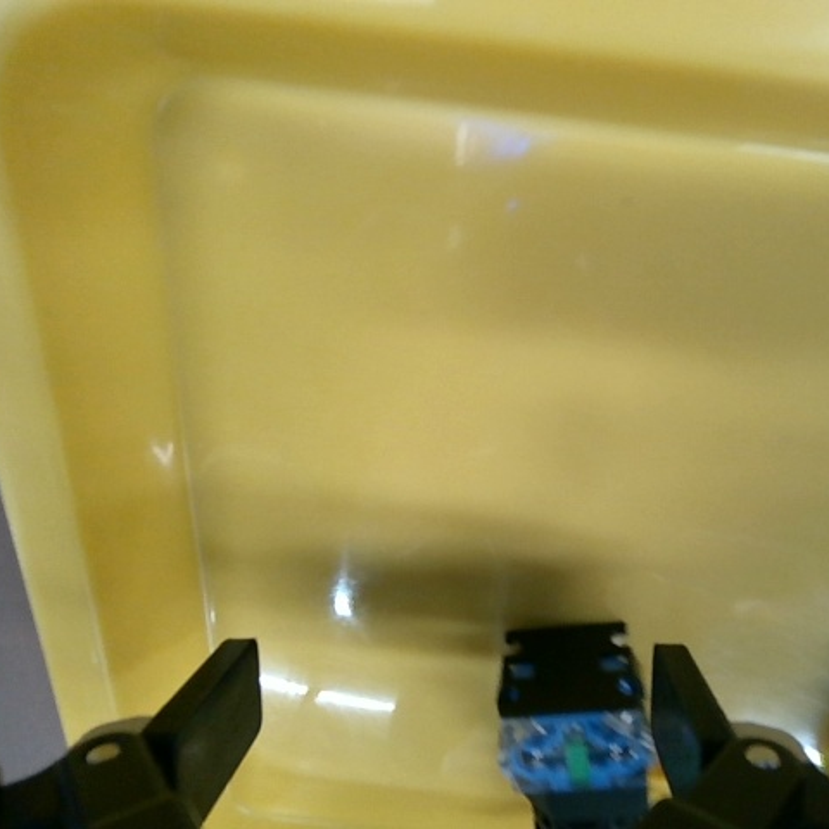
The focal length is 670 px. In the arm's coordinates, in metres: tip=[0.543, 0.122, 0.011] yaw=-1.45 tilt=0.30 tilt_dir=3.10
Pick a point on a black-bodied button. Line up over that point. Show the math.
Black-bodied button: pixel (570, 708)
Going straight down, the gripper lands at: (468, 620)
Gap right in the image ~ 0.026 m
Gap up in the image ~ -0.003 m
Image right, in the arm's axes = (cos(yaw), sin(yaw)) = (cos(-1.45), sin(-1.45)) = (0.121, -0.993)
Image up, in the arm's axes = (-sin(yaw), cos(yaw)) = (0.993, 0.121)
Move = gap right * image right + gap up * image up = 0.026 * (0.121, -0.993) + (-0.003) * (0.993, 0.121) = (0.000, -0.026) m
New position = tip + move = (0.543, 0.122) + (0.000, -0.026) = (0.543, 0.096) m
Distance to move = sqrt(0.000**2 + (-0.026)**2) = 0.026 m
Lined up to begin with (within 0.02 m)? 0.026 >= 0.02, so no
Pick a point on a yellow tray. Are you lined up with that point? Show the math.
Yellow tray: pixel (467, 344)
Going straight down, the gripper lands at: (468, 620)
Gap right in the image ~ 0.002 m
Gap up in the image ~ 0.076 m
Image right, in the arm's axes = (cos(yaw), sin(yaw)) = (cos(-1.45), sin(-1.45)) = (0.121, -0.993)
Image up, in the arm's axes = (-sin(yaw), cos(yaw)) = (0.993, 0.121)
Move = gap right * image right + gap up * image up = 0.002 * (0.121, -0.993) + 0.076 * (0.993, 0.121) = (0.076, 0.007) m
New position = tip + move = (0.543, 0.122) + (0.076, 0.007) = (0.619, 0.129) m
Distance to move = sqrt(0.076**2 + 0.007**2) = 0.076 m
Lined up (within 0.02 m)? 0.076 >= 0.02, so no
